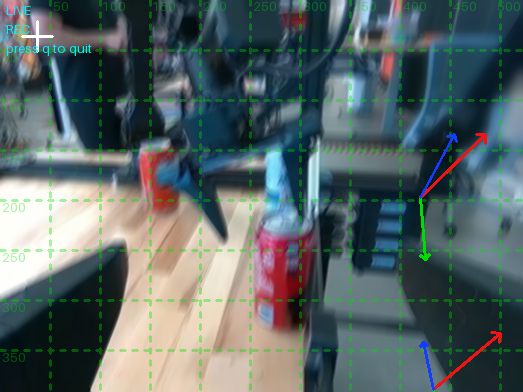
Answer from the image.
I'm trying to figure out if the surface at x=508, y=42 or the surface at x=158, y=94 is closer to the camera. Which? the surface at x=508, y=42
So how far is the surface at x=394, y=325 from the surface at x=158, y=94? 1.69 m
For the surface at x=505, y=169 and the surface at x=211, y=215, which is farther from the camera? the surface at x=505, y=169
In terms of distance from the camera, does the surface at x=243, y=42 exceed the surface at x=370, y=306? no
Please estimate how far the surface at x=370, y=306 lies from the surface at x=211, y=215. 1.50 m
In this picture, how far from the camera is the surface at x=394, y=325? 1.56 m
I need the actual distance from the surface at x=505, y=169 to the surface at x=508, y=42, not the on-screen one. 1.87 m
